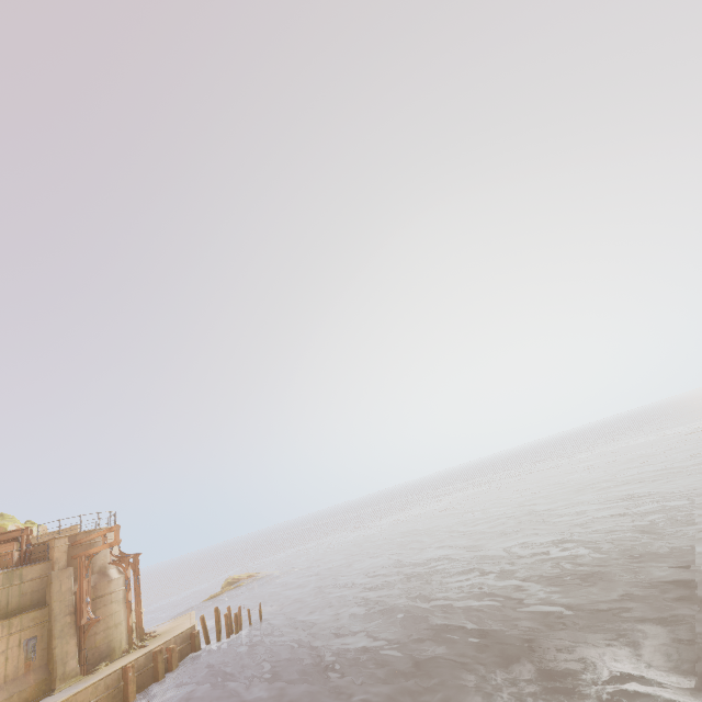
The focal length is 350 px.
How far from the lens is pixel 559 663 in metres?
11.3

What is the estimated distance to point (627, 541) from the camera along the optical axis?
1980 centimetres

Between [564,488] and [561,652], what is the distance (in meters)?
38.5

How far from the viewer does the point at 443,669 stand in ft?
42.9

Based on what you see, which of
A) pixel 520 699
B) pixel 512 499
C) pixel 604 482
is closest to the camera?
pixel 520 699

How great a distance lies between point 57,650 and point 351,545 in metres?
43.4

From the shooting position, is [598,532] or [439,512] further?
[439,512]

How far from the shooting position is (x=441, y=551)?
105ft

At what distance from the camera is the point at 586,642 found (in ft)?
39.2

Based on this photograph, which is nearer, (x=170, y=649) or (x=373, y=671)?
(x=373, y=671)

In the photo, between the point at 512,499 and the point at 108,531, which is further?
the point at 512,499

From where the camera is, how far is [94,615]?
64.5ft

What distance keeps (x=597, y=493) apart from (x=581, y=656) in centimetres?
2989

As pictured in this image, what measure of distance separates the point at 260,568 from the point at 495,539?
50.3 meters

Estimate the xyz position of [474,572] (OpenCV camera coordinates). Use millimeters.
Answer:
(8130, 14562, 23125)

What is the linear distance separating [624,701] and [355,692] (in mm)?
9229

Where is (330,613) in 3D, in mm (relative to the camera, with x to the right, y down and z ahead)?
(-1397, 18079, 24156)

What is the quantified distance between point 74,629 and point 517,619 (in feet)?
72.9

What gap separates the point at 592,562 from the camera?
18.5 metres

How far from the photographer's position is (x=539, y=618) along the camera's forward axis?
14.6 meters

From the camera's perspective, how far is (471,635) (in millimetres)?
14922

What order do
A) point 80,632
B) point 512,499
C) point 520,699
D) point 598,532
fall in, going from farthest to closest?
1. point 512,499
2. point 598,532
3. point 80,632
4. point 520,699

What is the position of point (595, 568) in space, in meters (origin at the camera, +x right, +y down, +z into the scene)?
(12.22, 10.90, 17.58)
